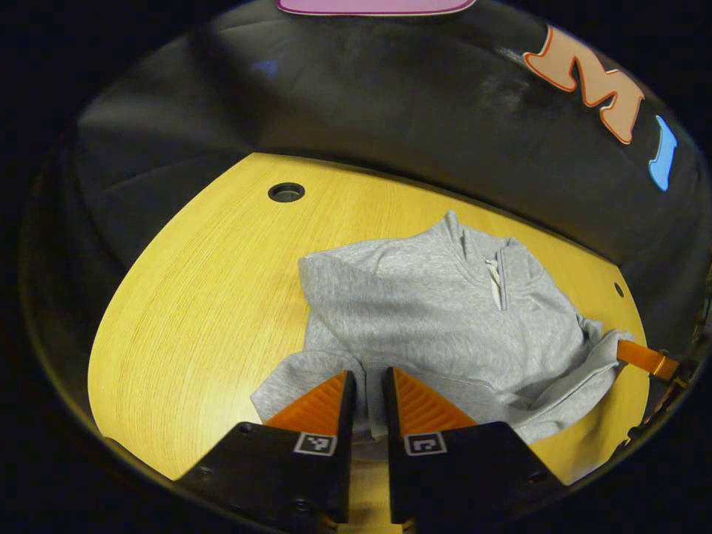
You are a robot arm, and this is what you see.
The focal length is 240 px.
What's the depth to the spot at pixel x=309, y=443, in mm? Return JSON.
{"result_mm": 58}
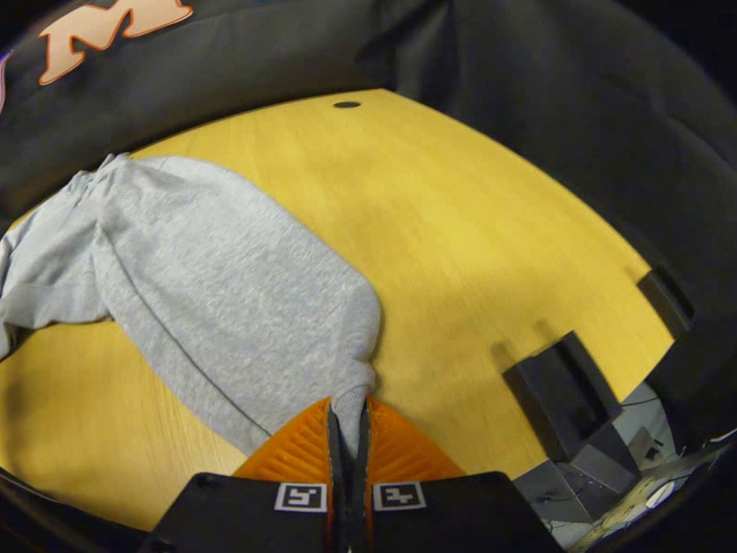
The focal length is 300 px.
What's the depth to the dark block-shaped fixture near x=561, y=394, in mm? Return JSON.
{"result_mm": 128}
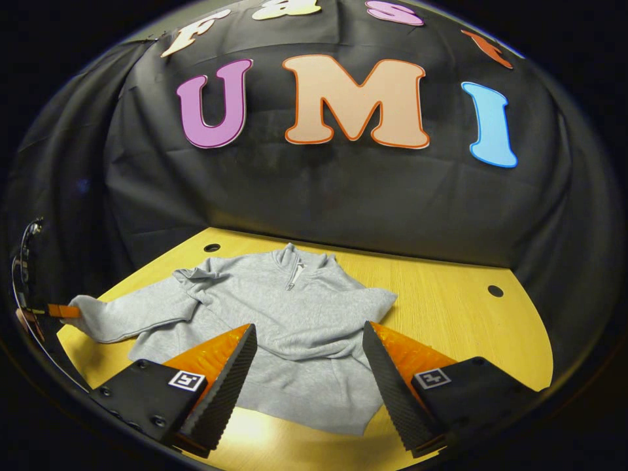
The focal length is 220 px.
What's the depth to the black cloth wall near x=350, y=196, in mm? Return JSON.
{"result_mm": 535}
